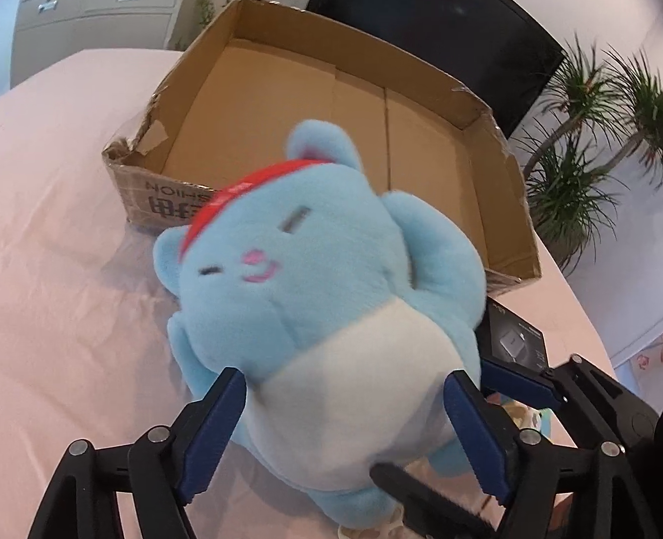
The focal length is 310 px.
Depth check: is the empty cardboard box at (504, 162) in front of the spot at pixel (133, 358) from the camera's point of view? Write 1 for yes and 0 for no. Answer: 0
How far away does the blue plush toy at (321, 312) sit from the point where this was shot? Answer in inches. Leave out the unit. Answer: 4.9
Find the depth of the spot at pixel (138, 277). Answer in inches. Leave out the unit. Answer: 9.6
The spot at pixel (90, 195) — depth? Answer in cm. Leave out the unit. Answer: 28.1
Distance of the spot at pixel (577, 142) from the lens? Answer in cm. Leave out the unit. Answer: 112.8
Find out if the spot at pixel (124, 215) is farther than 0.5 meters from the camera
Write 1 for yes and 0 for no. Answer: 0
